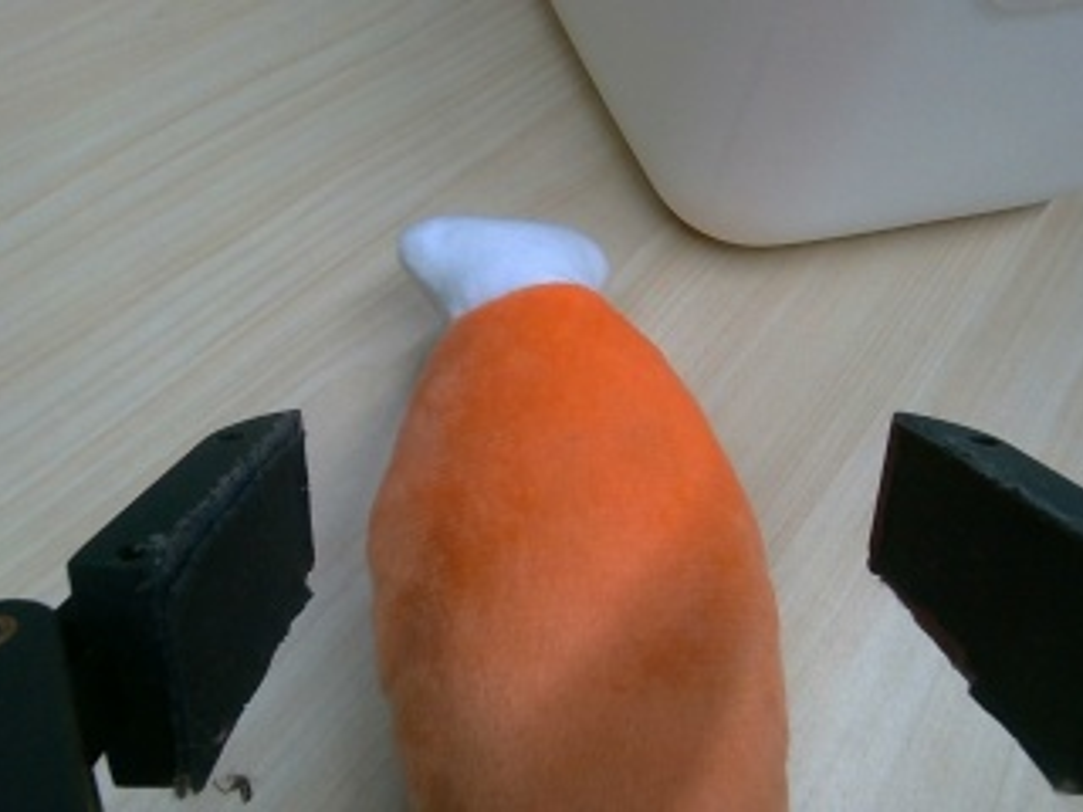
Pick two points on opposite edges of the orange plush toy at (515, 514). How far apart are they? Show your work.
Actual size ≈ 6.9 cm
Endpoints: (373, 514), (749, 514)
Size in pixels = 749 − 373 = 376 px
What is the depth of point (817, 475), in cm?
18.8
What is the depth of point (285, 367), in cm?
18.9
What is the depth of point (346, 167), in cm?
22.7
